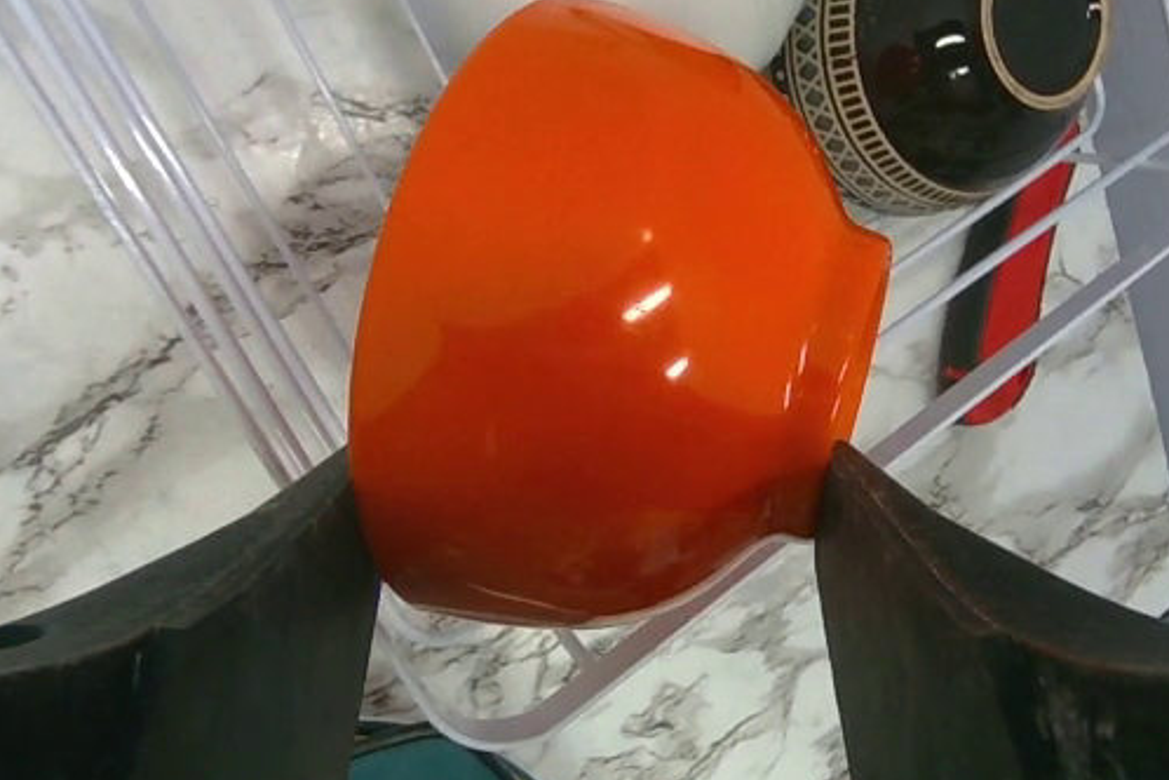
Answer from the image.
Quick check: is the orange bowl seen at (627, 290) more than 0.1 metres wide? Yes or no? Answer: no
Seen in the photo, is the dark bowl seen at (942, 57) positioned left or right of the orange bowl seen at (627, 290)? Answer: right
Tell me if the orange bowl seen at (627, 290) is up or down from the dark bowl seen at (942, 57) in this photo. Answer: down
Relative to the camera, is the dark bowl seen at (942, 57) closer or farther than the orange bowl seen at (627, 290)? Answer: farther
